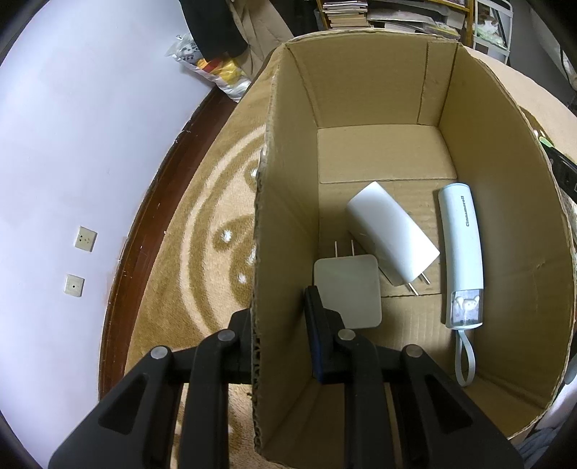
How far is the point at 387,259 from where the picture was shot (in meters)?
0.122

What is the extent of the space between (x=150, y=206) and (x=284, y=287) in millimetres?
1007

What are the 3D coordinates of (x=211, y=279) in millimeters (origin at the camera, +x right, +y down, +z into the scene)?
(-76, 44, 216)

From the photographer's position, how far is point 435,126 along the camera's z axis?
0.175m

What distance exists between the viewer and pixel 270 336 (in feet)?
0.258

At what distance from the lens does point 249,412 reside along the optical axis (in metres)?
0.150

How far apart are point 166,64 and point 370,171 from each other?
104.9cm

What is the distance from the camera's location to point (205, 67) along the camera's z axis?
0.715 m

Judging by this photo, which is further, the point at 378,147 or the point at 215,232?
the point at 215,232

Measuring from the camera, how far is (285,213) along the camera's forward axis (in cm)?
10.5

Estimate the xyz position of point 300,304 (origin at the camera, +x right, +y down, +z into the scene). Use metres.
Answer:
(0.008, 0.037, 0.118)

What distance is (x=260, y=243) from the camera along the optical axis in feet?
0.258

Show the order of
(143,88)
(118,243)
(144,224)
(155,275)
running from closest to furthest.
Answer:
(155,275)
(143,88)
(118,243)
(144,224)

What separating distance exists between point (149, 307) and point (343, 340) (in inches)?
10.11

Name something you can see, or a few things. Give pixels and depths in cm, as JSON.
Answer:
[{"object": "longer white charger", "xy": [392, 232], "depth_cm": 11.8}, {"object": "open cardboard box", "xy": [284, 216], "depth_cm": 10.3}, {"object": "pale blue flashlight", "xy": [463, 256], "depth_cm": 11.9}, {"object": "square white charger", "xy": [348, 294], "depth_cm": 13.8}]

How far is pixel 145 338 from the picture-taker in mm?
219

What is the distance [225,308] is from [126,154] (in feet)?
2.887

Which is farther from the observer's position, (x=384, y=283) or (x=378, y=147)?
(x=378, y=147)
